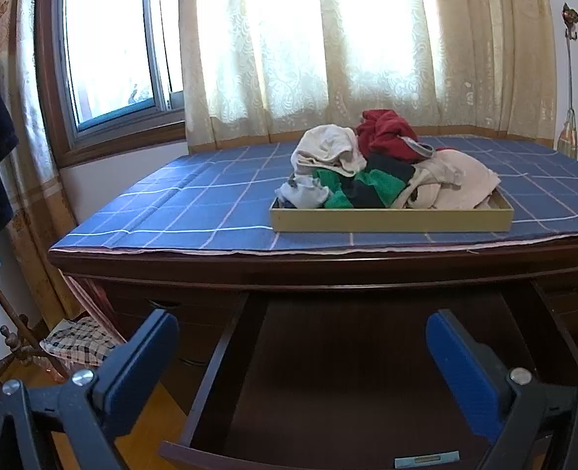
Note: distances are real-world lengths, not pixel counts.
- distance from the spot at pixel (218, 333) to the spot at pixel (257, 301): 11.8 centimeters.
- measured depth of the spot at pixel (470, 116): 68.8 centimeters.
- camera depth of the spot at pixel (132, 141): 95.9 centimeters.
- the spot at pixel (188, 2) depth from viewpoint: 63.8 centimeters.
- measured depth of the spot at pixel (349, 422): 28.8 centimeters.
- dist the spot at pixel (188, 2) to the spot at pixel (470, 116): 87.1 centimeters.
